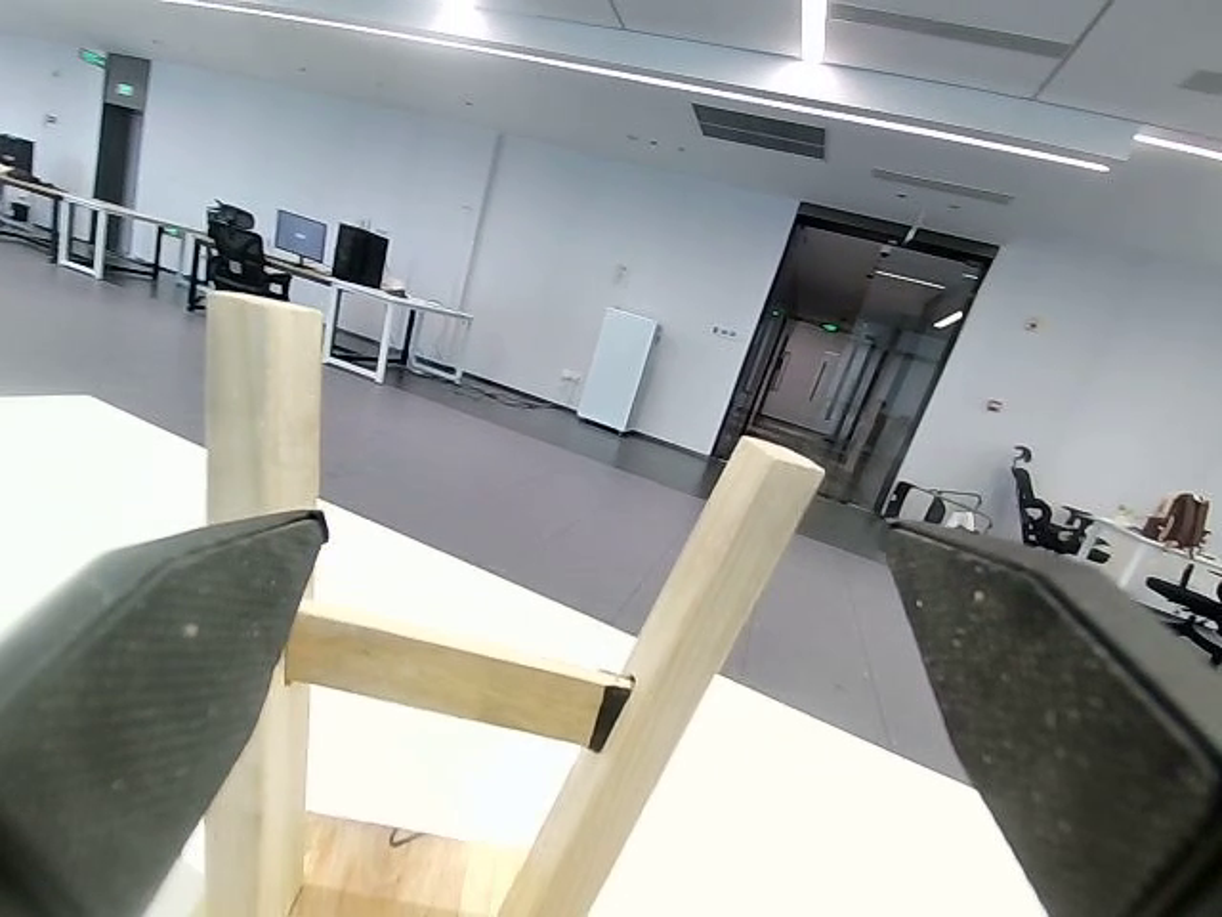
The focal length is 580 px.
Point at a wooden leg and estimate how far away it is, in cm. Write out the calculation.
Position in the image: (757, 505)
Edge pixels: (625, 673), (694, 709)
Apparent span = √((694 - 625)² + (709 - 673)²) = 78 px
Actual span ≈ 2.6 cm
Depth = focal length × actual span / apparent span = 580 × 2.6 / 78 = 19.3 cm
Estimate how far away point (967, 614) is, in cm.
7.4
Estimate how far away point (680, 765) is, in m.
0.374
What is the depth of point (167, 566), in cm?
6.2
